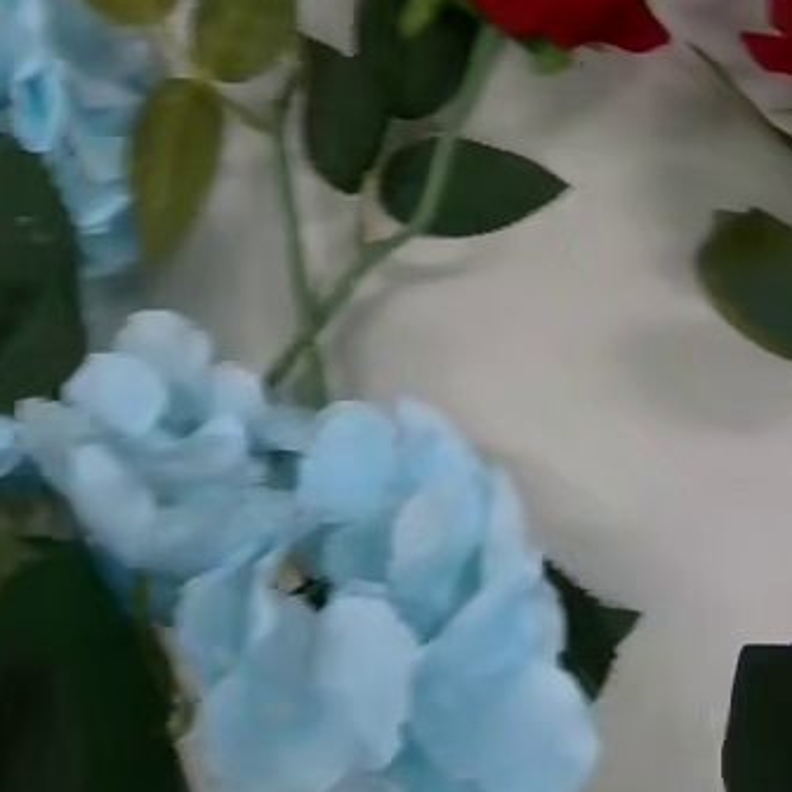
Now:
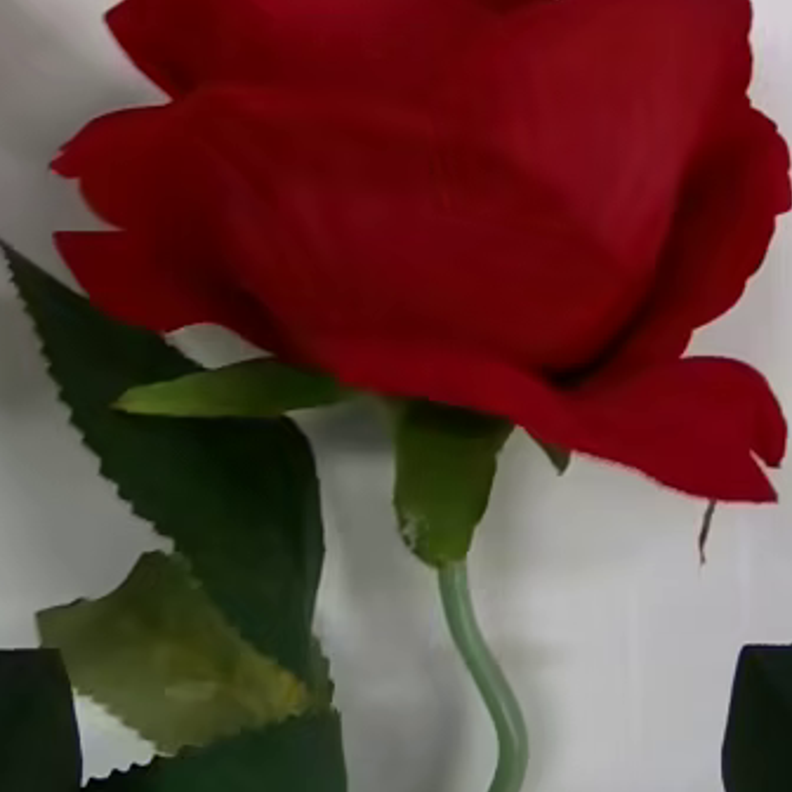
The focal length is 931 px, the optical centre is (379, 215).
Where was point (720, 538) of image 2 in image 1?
out of view
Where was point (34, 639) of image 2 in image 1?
[672, 261]
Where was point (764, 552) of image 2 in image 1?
out of view
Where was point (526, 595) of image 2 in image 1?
out of view
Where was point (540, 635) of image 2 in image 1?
out of view
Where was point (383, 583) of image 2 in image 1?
out of view
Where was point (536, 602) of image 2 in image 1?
out of view
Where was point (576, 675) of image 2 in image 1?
out of view
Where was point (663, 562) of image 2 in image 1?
out of view
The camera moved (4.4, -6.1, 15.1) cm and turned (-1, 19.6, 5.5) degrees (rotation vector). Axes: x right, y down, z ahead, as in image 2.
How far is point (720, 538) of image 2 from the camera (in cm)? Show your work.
Match in image 1: out of view, so can't triangulate
Depth by eye ~ 14.7 cm
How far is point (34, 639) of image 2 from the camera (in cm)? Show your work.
Match in image 1: (672, 261)
Lens distortion: small
With the camera's turn undone = (672, 261) rotated by (1, -19.6, -5.5) degrees = (347, 231)
Parallax in y = 231 - 639 = -408 px
Pixels from centre = 231 - 215 = 16 px
Depth = (focal length * move down - pixels from centre * move ahead) / parallax = (931 * (-6.1) - 16 * 15.1) / (-408) = (-5679.1 - 241.6) / (-408) = -5920.7 / (-408) = 14.5 cm
